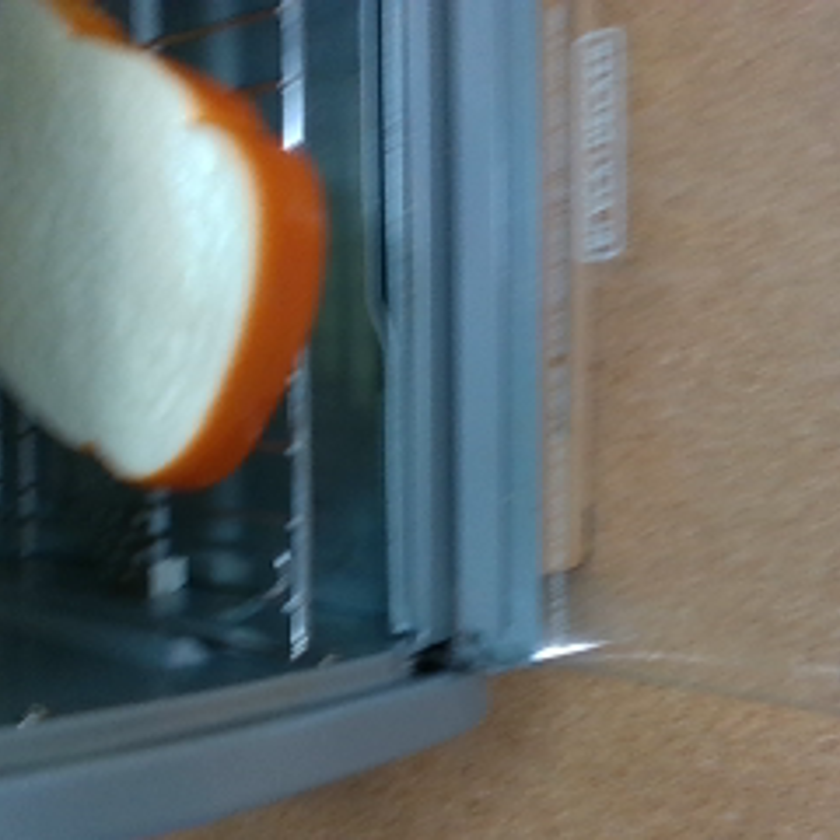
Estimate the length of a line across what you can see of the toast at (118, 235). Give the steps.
Physical size ≈ 10.1 cm
Edges: (19, 396), (214, 81)
Apparent size = √((214 - 19)² + (396 - 81)²) = 370 px
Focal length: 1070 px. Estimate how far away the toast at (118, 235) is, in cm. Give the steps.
Distance = focal length × physical size / apparent size = 1070 × 10.1 / 370 = 29.2 cm
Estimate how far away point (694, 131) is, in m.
0.330
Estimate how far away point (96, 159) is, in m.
0.270
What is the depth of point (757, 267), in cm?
31.8
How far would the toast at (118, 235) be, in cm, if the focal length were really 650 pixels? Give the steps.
Distance = focal length × physical size / apparent size = 650 × 10.1 / 370 = 17.7 cm
